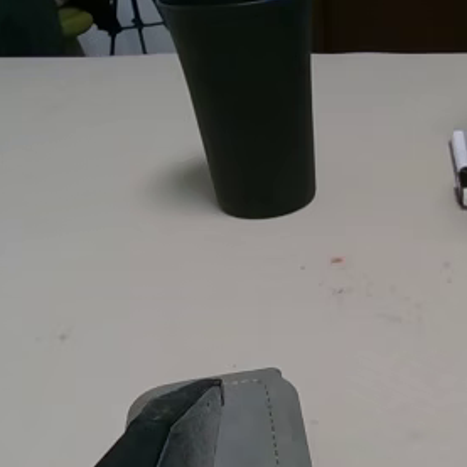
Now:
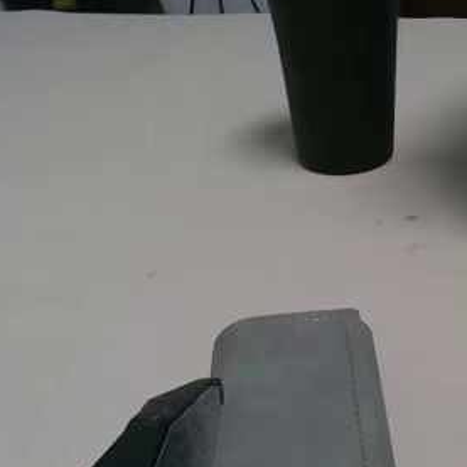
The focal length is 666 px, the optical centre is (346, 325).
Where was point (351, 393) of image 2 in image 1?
[276, 463]
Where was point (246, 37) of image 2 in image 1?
[164, 78]
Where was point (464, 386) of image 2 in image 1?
[398, 441]
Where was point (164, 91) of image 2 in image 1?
[77, 137]
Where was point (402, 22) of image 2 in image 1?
[314, 60]
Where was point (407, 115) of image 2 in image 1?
[328, 153]
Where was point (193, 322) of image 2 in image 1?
[108, 388]
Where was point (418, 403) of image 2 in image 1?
[351, 463]
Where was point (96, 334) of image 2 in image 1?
[1, 408]
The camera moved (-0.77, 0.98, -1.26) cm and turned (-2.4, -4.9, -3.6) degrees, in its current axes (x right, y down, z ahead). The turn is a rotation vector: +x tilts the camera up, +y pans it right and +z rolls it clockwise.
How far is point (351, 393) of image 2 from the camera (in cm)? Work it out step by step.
Same point in image 1: (276, 463)
Lens distortion: small
Without the rotation = (276, 463) rotated by (2.4, 4.9, 3.6) degrees = (326, 431)
Shift in y = 431 - 393 = 38 px
Pixels from centre = 431 - 325 = 106 px
Depth = (focal length · move down - pixels from centre · move ahead) / shift = (666 · 0.98 - 106 · (-1.26)) / 38 = (652.68 - (-133.56)) / 38 = 786.24 / 38 = 20.7 cm
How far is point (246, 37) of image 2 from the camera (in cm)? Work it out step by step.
Same point in image 1: (164, 78)
Lens distortion: small
Without the rotation = (164, 78) rotated by (2.4, 4.9, 3.6) degrees = (238, 41)
Shift in x = 238 - 246 = -8 px, too small to triangulate
Estimated depth ≈ 68.2 cm
